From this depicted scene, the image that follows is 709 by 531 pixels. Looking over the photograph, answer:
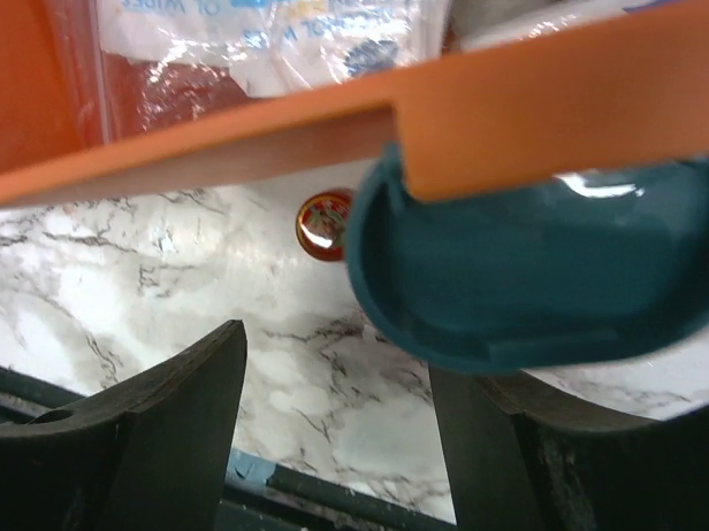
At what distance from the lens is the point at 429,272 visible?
60mm

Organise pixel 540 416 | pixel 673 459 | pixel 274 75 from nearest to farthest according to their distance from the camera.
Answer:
1. pixel 673 459
2. pixel 540 416
3. pixel 274 75

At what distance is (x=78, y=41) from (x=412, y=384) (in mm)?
154

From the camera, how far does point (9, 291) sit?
214 millimetres

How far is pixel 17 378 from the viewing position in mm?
231

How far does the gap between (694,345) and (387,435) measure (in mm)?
116

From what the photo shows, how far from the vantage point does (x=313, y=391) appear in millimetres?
189

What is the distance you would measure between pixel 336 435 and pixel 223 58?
14.9 cm

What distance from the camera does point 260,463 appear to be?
216 mm

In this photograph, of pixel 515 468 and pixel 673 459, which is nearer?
pixel 673 459

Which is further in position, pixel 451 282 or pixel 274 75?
pixel 274 75

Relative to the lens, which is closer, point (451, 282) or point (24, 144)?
point (451, 282)

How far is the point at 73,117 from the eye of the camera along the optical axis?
113 millimetres

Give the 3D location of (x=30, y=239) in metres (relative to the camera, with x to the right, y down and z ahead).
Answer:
(-0.149, -0.012, 0.205)

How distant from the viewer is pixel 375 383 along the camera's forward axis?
0.18m

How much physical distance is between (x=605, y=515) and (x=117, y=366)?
0.694 ft

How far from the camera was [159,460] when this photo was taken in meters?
0.08

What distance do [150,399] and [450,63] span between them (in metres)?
0.08

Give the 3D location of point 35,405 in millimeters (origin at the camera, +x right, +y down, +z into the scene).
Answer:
(-168, 74, 234)

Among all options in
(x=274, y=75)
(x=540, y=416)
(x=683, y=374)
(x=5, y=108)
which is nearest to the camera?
(x=540, y=416)

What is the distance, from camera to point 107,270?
0.20 m

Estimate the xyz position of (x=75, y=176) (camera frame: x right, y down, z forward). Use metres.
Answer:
(-0.033, -0.010, 0.052)

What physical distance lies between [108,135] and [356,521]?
0.19 metres
